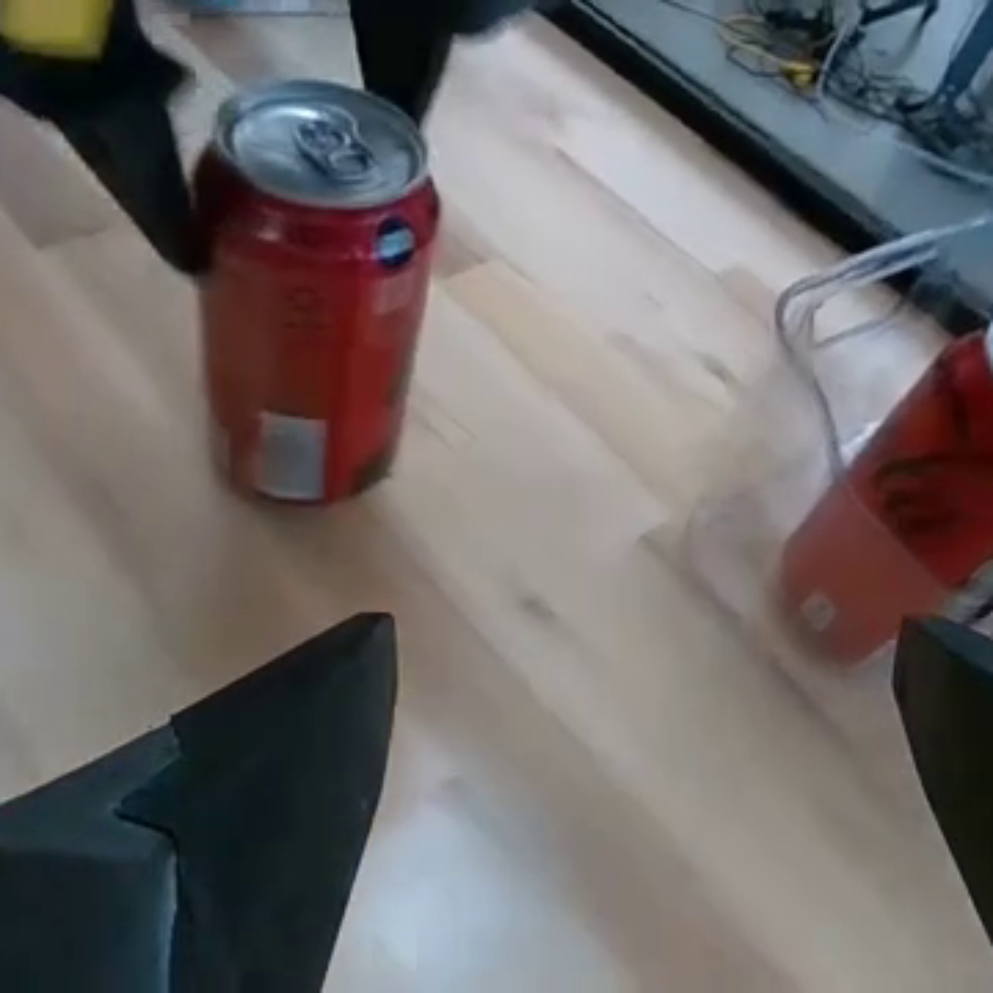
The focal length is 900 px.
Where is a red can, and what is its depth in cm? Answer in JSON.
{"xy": [313, 183], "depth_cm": 22.4}
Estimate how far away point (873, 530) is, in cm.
27.6
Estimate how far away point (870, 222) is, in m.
0.488
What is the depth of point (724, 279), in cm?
45.1
